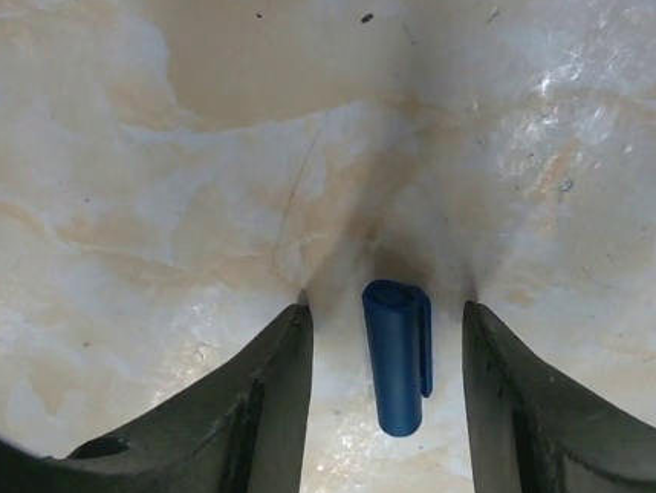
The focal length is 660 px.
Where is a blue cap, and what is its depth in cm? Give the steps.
Location: (399, 355)
Edge pixels: (370, 361), (432, 353)
Size in the image = sqrt((432 - 370)^2 + (361 - 353)^2) = 63 px
True size: about 1.5 cm
Distance = focal length * true size / size in the image = 660 * 1.5 / 63 = 15.7 cm
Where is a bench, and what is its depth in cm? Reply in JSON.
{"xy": [32, 92], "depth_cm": 12.3}
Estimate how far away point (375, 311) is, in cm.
14.1
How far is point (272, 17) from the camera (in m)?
0.116
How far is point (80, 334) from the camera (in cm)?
15.5
